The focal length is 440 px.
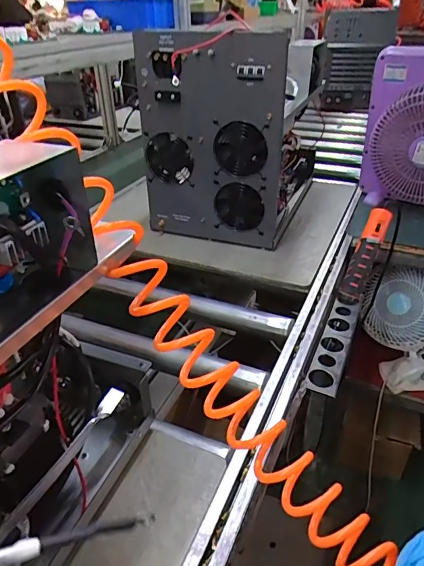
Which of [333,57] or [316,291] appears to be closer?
[316,291]

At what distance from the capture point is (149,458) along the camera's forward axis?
55.7 centimetres

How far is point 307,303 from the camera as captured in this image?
2.635 ft

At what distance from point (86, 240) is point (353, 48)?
1.647 m

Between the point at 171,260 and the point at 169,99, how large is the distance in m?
0.327

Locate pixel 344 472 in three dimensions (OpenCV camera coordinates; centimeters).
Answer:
(39.3, 56.1, 130.1)

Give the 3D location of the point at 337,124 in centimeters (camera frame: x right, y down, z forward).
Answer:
(50.1, -63.0, 174.9)

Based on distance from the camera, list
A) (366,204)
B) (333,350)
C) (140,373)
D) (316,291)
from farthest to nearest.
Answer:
(366,204) → (316,291) → (333,350) → (140,373)

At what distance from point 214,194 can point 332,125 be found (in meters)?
1.025

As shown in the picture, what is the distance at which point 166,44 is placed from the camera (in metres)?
0.791

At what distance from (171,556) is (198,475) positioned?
0.301ft

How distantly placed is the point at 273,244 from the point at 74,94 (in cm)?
129.9

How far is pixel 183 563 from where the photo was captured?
17.86 inches

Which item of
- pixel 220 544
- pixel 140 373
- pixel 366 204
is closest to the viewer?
pixel 220 544

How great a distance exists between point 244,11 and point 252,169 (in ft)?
3.934

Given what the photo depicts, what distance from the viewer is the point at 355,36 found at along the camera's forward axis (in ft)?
5.397

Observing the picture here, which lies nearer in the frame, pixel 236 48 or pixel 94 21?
pixel 236 48

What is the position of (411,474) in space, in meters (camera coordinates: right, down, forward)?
(0.573, 0.550, 1.262)

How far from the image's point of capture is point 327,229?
1.036 meters

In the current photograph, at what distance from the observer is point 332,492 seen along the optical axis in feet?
1.391

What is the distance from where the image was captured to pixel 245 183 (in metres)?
0.896

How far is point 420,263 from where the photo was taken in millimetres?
933

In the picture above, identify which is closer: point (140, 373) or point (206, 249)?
point (140, 373)
